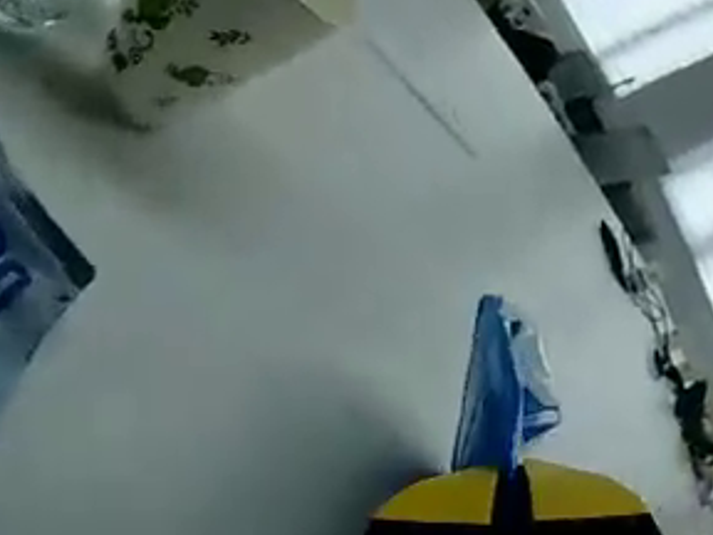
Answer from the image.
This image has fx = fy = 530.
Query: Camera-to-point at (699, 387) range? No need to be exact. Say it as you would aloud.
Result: nine hundred thirty-six millimetres
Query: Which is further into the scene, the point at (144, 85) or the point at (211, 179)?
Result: the point at (211, 179)
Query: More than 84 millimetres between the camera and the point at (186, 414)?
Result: yes
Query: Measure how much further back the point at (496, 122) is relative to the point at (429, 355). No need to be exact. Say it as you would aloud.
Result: three hundred thirty-eight millimetres
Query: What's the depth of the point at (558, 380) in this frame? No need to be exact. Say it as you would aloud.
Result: four hundred ten millimetres
